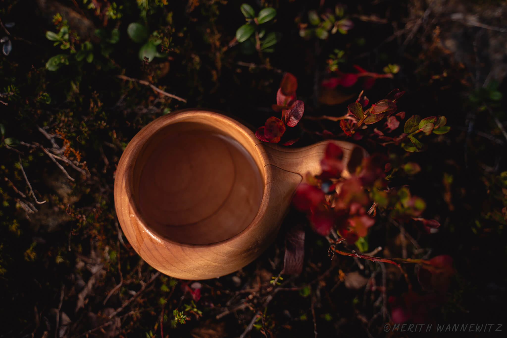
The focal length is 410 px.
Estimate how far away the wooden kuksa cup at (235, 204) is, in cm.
25.4
